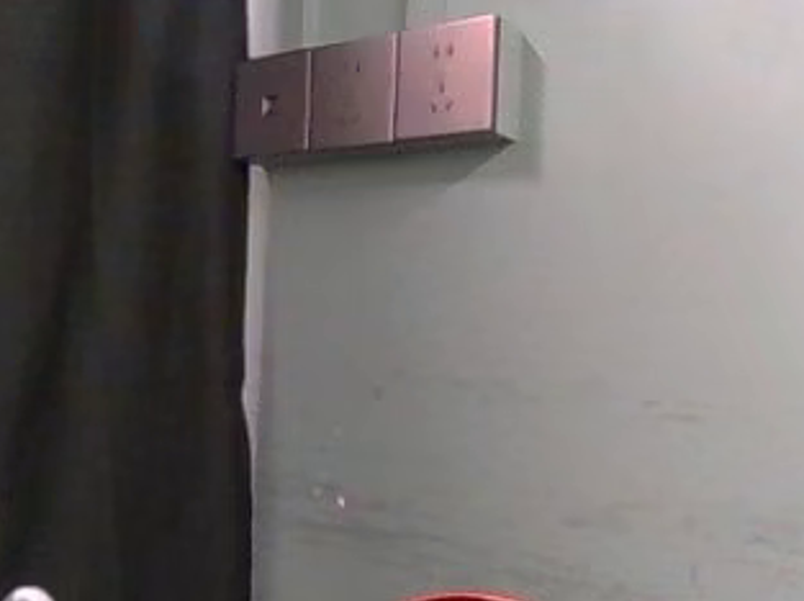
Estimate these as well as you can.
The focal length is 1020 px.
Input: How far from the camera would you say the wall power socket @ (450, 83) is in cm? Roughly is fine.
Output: About 75 centimeters
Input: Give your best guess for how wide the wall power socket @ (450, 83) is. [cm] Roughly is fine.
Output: About 9 centimeters
